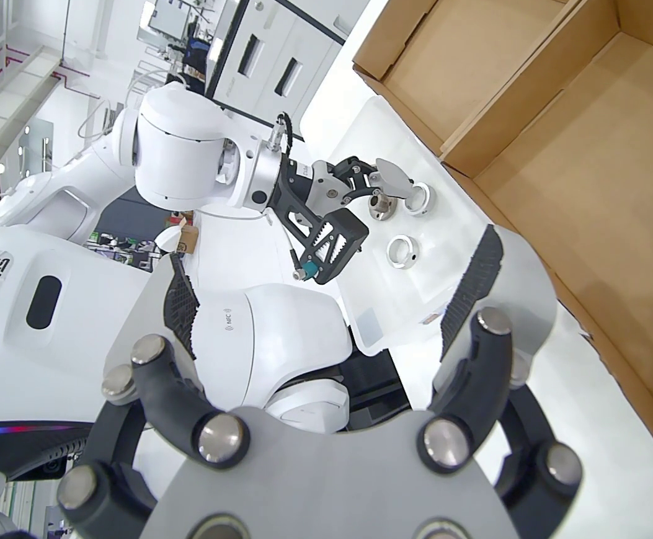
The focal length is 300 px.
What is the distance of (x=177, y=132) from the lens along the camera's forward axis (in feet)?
0.794

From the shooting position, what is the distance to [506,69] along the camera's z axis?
0.329 metres

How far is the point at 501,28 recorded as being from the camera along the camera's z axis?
33.6 centimetres

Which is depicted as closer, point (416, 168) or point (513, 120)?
point (513, 120)

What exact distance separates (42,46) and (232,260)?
6.419m

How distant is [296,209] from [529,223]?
0.245 metres

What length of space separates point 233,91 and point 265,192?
79.8cm

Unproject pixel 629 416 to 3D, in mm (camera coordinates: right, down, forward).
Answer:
(244, 121, 224)

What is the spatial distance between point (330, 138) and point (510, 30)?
0.420m

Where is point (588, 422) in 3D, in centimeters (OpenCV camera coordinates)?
(22.5, 13.4, 24.8)

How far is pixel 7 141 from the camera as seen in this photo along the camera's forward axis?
4.949m

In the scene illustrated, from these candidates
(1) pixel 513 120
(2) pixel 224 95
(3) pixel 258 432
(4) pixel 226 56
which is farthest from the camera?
(2) pixel 224 95

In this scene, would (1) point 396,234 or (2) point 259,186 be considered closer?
(2) point 259,186

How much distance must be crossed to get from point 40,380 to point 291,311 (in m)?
0.320

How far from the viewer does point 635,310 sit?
0.733ft

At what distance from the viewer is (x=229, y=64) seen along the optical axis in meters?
0.818

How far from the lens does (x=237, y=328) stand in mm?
480

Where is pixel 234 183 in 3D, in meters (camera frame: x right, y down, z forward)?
(-0.098, -0.089, 0.302)

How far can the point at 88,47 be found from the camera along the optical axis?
17.189 feet

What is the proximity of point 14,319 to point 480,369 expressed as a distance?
43.7 centimetres

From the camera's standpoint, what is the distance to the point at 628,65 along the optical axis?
228 millimetres

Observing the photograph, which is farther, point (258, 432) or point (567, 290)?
point (567, 290)

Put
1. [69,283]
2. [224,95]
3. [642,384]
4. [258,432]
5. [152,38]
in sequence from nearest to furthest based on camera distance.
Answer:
[258,432], [642,384], [69,283], [224,95], [152,38]
